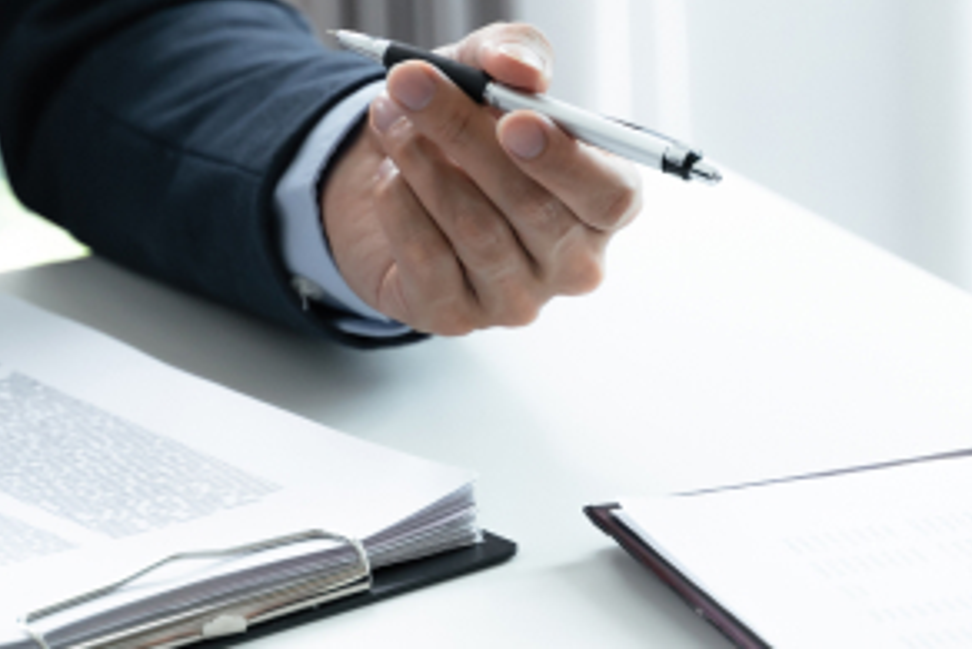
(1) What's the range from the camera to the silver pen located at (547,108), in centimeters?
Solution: I'd estimate 87.2 centimeters.
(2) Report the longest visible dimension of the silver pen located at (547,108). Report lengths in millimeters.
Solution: Around 135 millimeters, longest side.
